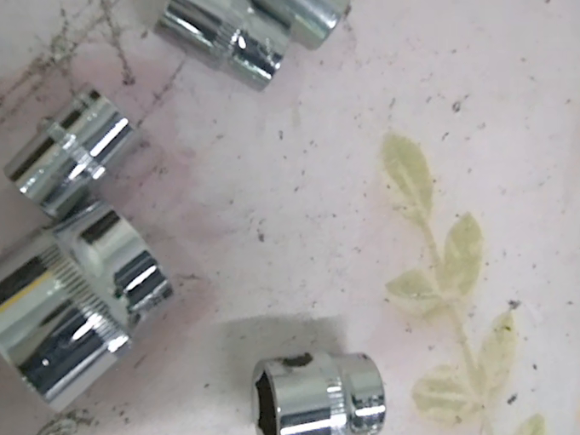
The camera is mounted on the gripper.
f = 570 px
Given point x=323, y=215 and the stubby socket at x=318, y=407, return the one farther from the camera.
point x=323, y=215
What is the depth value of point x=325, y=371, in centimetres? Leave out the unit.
14.0
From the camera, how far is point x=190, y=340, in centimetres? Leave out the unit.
14.8
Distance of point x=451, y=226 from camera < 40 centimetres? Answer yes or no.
Yes.
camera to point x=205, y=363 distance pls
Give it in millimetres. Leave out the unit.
150
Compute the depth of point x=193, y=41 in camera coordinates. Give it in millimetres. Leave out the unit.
130
